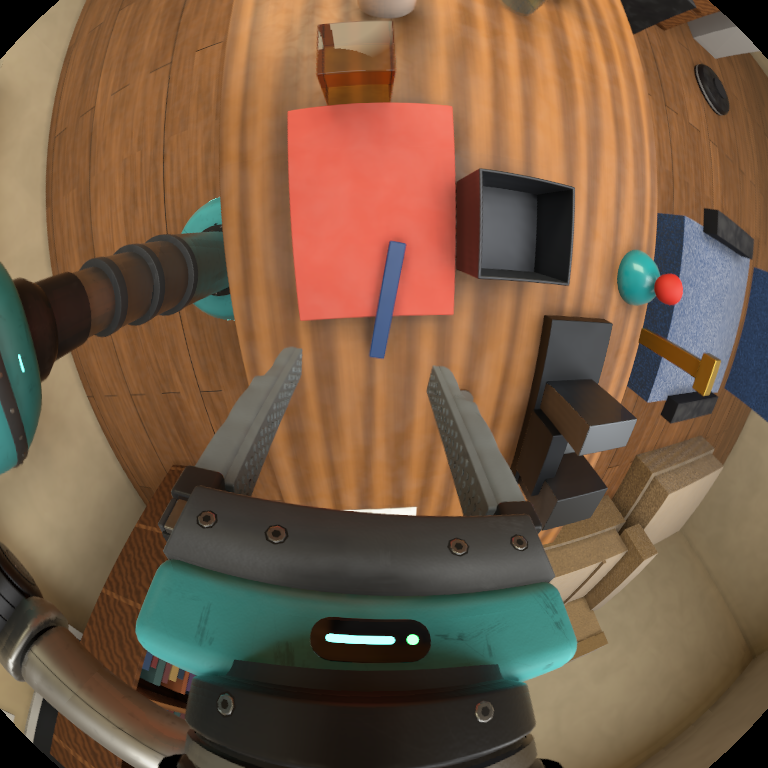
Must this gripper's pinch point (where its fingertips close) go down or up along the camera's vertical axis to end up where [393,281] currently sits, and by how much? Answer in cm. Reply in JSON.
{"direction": "up", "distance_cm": 11.4}

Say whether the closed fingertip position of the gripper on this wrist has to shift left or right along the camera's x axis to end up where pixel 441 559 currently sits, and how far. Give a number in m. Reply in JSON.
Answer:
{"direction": "right", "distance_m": 0.021}

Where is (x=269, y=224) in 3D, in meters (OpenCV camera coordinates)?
(-0.147, -0.205, 0.334)

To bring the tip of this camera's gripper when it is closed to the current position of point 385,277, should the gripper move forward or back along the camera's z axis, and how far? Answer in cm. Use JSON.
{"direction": "forward", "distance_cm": 17.6}

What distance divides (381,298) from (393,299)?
0.57 inches

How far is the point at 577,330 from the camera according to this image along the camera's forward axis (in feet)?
1.28

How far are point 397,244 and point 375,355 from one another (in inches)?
5.62

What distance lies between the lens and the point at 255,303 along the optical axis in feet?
1.25

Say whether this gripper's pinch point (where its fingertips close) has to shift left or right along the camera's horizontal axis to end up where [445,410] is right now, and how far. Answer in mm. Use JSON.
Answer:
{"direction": "right", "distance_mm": 37}

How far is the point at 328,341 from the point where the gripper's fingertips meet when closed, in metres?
0.26

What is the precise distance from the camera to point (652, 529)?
5.047 ft

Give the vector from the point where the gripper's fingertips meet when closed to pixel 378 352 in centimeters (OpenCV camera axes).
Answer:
(0.3, -3.3, 22.0)

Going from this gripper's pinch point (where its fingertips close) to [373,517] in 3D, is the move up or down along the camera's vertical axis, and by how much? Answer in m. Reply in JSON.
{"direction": "down", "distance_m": 0.036}

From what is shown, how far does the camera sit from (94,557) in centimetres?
105.0

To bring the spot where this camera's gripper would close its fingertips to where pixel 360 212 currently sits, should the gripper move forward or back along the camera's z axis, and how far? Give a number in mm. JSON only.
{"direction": "forward", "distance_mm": 149}

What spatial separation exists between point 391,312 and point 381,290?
0.099 feet

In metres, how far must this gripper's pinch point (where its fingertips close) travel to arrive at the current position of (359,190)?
0.26

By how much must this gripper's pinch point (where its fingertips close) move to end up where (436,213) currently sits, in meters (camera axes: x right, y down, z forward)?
(0.073, -0.196, 0.152)

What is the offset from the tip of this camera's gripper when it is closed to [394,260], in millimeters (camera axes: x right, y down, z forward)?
(22, -137, 167)

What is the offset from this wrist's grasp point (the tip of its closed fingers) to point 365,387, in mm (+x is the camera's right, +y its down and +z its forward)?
(-18, 13, 282)
